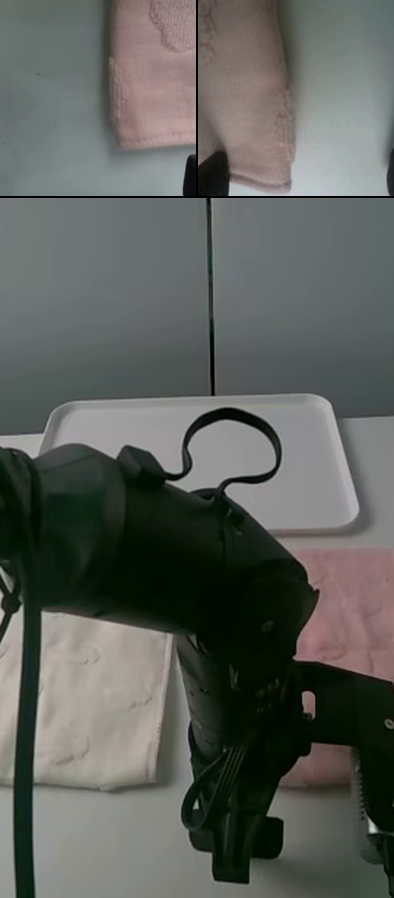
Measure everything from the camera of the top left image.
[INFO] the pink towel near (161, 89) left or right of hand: right
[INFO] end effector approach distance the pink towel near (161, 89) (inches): 1
